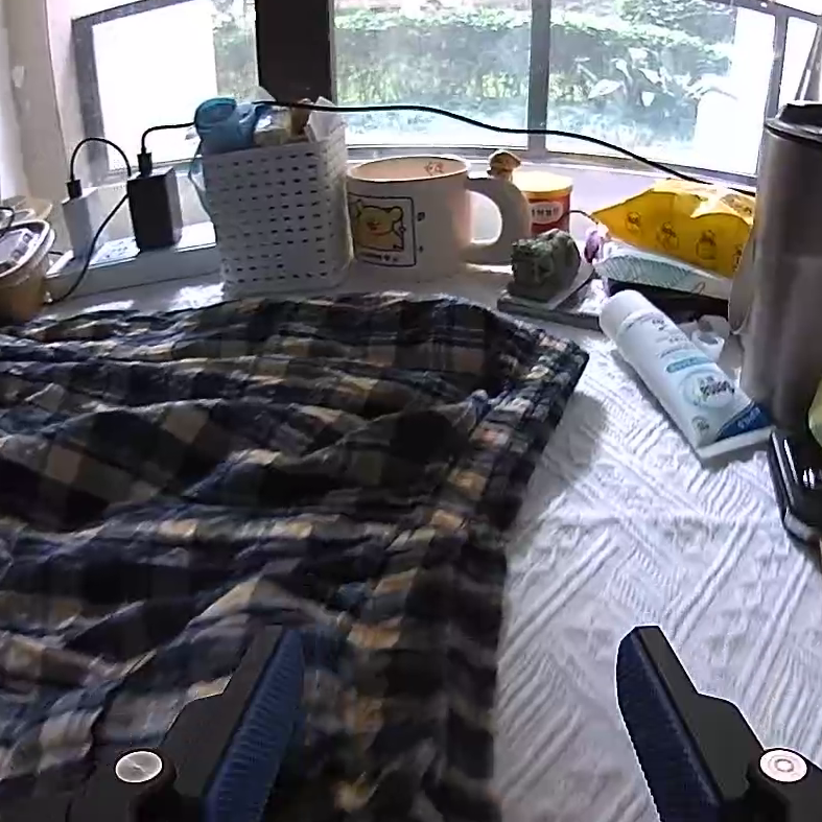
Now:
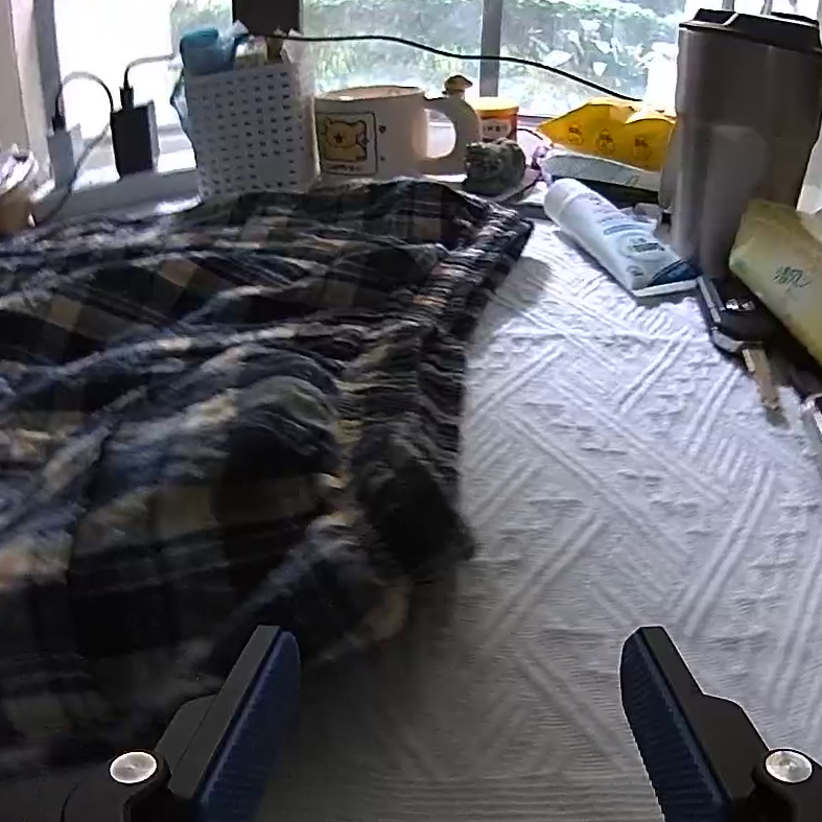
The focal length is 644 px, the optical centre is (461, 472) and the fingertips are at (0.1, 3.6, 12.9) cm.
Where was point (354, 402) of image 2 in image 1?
[374, 671]
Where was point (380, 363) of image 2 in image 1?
[406, 602]
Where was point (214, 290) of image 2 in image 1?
[224, 451]
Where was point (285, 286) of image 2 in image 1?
[303, 454]
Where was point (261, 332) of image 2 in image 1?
[274, 525]
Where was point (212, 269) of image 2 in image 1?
[222, 423]
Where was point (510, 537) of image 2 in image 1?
out of view
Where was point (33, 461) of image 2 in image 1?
[30, 675]
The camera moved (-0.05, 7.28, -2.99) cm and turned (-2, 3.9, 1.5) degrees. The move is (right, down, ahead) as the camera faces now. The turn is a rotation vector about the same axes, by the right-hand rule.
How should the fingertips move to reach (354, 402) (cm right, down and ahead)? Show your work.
Same point in image 1: (374, 671)
Lens distortion: small
Without the rotation = (374, 671) rotated by (2, -3.9, -1.5) degrees = (335, 651)
Shift in y = 651 - 402 = 249 px
Pixels from centre = 651 - 472 = 179 px
Depth = (focal length * move down - pixels from centre * move ahead) / shift = (644 * 7.28 - 179 * (-2.99)) / 249 = (4688.32 - (-535.21)) / 249 = 5223.53 / 249 = 21.0 cm
Right of the camera = (x - centre x) * depth / focal length = (354 - 461) * 21.0 / 644 = -3.5 cm
Down from the camera = (y - centre y) * depth / focal length = (402 - 472) * 21.0 / 644 = -2.3 cm
Offset = (right, down, depth) - fingertips = (-3.5, -2.3, 21.0) - (0.1, 3.6, 12.9) = (-3.6, -5.9, 8.1) cm
If I closed now, would that point be between the fingertips? no
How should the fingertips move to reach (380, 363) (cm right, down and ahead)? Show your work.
Same point in image 1: (406, 602)
Lens distortion: small
Without the rotation = (406, 602) rotated by (2, -3.9, -1.5) degrees = (365, 582)
Shift in y = 582 - 363 = 219 px
Pixels from centre = 582 - 472 = 110 px
Depth = (focal length * move down - pixels from centre * move ahead) / shift = (644 * 7.28 - 110 * (-2.99)) / 219 = (4688.32 - (-328.9)) / 219 = 5017.22 / 219 = 22.9 cm
Right of the camera = (x - centre x) * depth / focal length = (380 - 461) * 22.9 / 644 = -2.9 cm
Down from the camera = (y - centre y) * depth / focal length = (363 - 472) * 22.9 / 644 = -3.9 cm
Offset = (right, down, depth) - fingertips = (-2.9, -3.9, 22.9) - (0.1, 3.6, 12.9) = (-3.0, -7.5, 10.0) cm
If I closed now, would that point be between the fingertips? no
